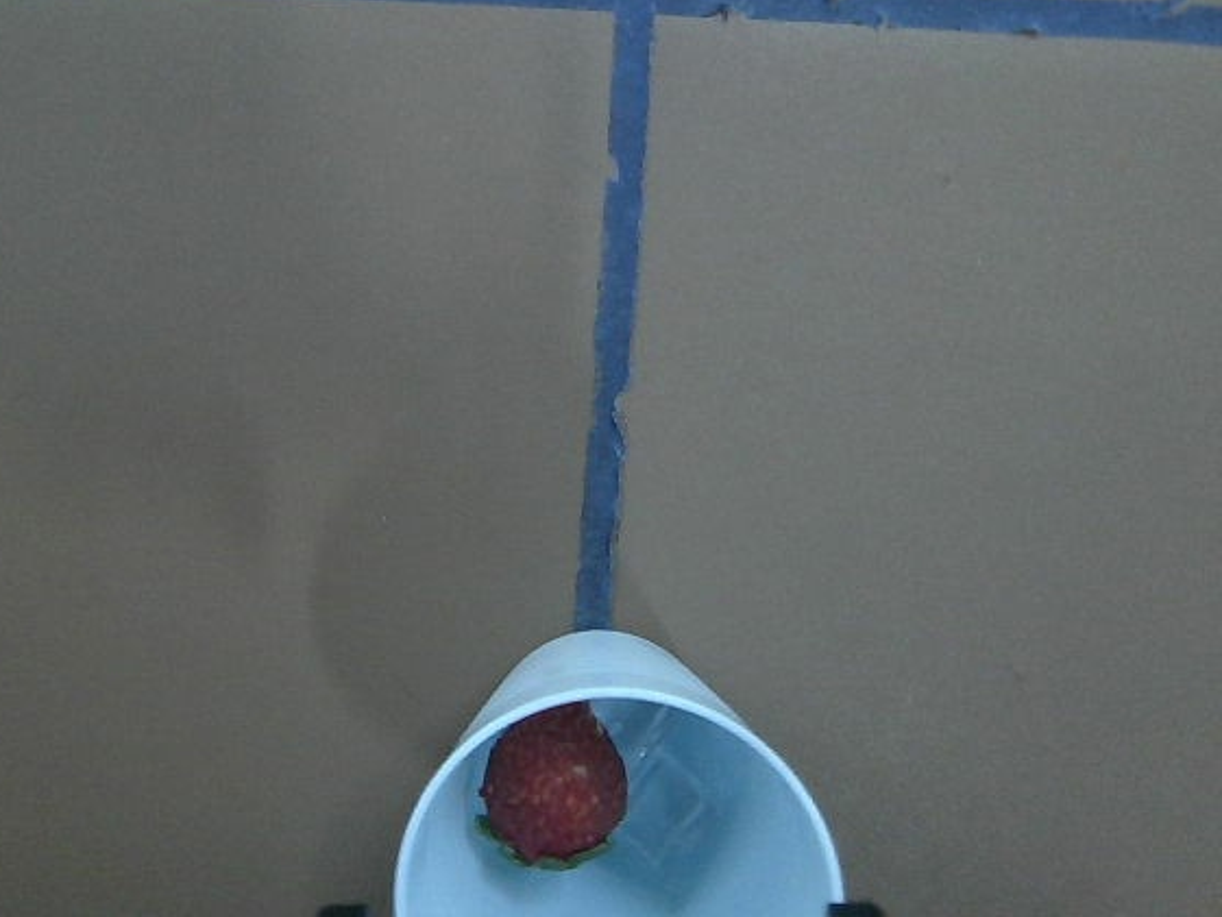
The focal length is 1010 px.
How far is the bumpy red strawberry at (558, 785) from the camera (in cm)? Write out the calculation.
Real size ≈ 3.4 cm
Edges: (484, 823), (618, 756)
Size in pixels = sqrt((618 - 484)^2 + (823 - 756)^2) = 150 px
Distance from the camera = focal length * real size / size in pixels = 1010 * 3.4 / 150 = 22.9 cm
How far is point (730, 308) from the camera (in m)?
0.254
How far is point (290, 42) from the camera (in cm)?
25.6
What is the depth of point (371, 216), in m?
0.256
